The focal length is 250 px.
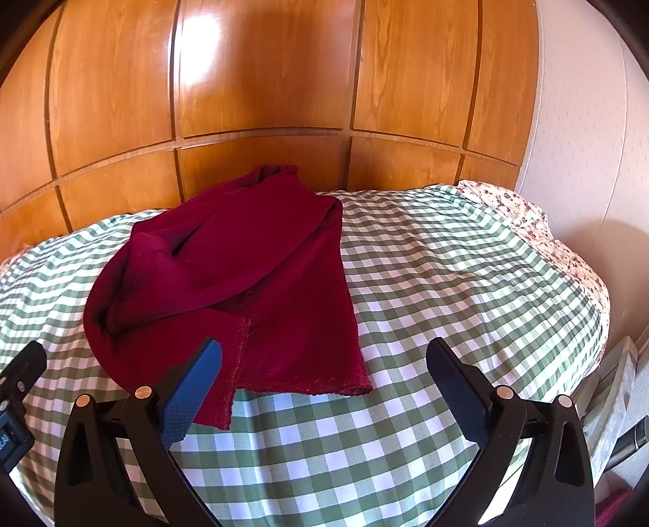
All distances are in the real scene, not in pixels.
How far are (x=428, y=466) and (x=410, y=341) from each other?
13.3 cm

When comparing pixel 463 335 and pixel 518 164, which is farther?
pixel 518 164

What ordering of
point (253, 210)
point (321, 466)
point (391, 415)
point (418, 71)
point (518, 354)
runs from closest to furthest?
point (321, 466) < point (391, 415) < point (518, 354) < point (253, 210) < point (418, 71)

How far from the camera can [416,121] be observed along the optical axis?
535 millimetres

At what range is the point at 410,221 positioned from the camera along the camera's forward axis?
0.474 metres

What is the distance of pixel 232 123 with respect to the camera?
441 millimetres

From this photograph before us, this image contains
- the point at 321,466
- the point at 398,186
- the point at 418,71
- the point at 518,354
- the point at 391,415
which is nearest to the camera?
the point at 321,466

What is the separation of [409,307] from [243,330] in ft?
0.632

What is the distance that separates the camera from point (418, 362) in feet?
0.745

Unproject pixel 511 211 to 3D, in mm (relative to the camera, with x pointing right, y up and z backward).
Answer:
(530, 165, -562)

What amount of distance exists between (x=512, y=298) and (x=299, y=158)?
51.4cm

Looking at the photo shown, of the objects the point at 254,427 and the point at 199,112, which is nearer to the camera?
the point at 254,427

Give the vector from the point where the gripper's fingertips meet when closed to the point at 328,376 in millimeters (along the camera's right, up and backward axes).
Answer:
(0, -54, -67)

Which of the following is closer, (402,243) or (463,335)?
(463,335)

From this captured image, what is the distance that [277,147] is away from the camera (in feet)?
1.652

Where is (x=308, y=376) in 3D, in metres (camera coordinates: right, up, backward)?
(-0.016, -0.090, -0.196)

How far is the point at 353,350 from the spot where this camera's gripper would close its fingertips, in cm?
9.9

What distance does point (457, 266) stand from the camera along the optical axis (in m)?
0.370

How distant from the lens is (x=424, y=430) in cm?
17.1

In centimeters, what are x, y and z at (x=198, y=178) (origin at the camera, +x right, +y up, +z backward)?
(-29.4, 20.6, -48.7)

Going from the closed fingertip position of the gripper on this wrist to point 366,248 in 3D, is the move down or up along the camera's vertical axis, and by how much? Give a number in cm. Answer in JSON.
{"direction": "up", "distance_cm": 6.8}

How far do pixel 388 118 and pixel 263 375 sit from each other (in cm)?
59.6

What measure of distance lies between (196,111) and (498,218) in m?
0.740

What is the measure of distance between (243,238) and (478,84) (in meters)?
0.768

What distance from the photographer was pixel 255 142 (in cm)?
48.2

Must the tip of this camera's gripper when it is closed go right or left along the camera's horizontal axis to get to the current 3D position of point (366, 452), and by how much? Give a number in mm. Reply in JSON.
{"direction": "right", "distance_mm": 30}

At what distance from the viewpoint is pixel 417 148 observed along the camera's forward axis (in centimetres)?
58.6
